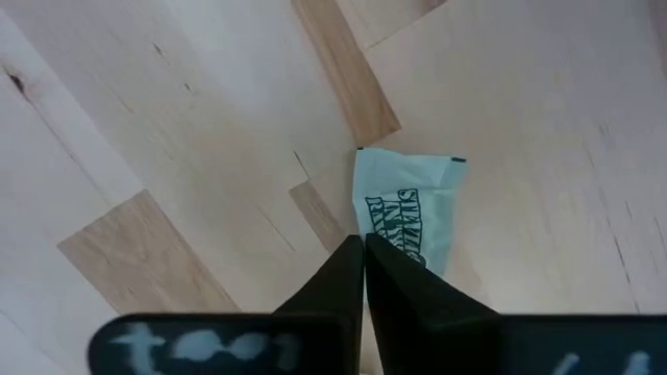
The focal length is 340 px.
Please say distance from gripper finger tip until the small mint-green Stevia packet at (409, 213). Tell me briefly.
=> Looks like 1.8 cm.
